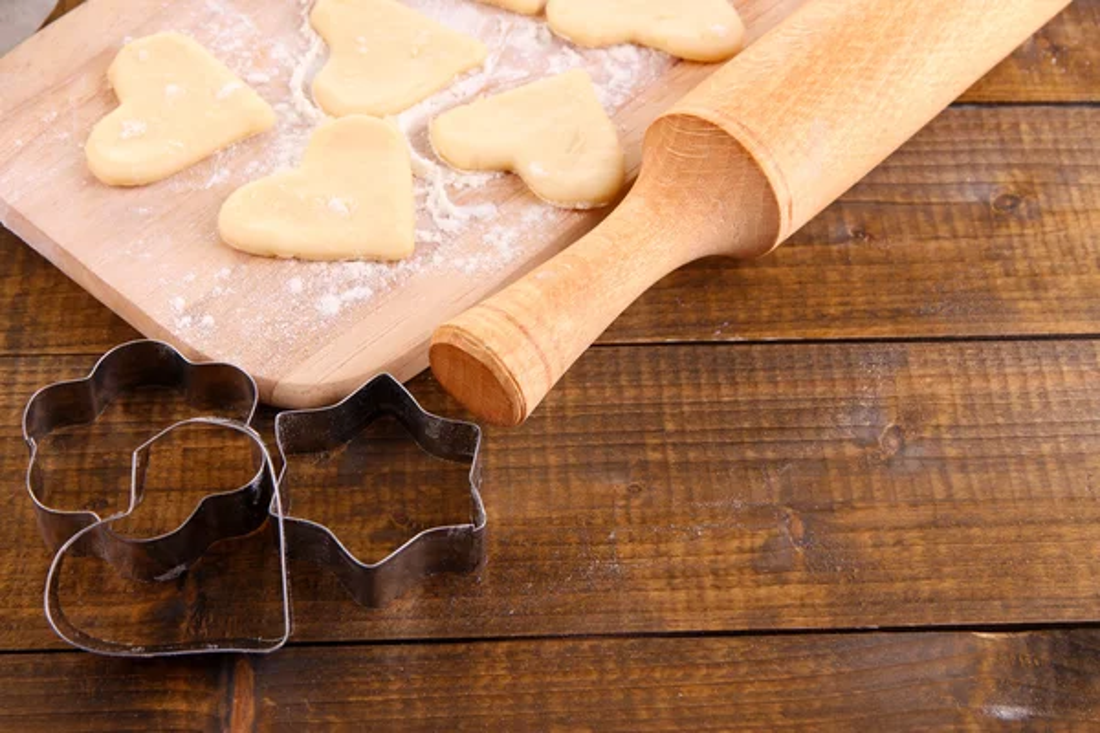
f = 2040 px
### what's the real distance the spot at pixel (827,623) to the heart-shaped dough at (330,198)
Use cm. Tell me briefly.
I get 17.7 centimeters.

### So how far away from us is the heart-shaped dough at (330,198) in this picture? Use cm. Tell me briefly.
Looks like 55.8 centimeters.

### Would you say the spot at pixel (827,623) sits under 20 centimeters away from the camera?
No

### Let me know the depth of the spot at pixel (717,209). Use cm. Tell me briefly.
About 54.9 centimeters from the camera.

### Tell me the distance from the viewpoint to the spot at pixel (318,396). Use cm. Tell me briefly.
Approximately 53.6 centimeters.

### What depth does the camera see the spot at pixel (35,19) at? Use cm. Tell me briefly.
About 60.5 centimeters.

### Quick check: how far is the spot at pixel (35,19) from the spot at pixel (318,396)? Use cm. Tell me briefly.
Straight line: 16.0 centimeters.

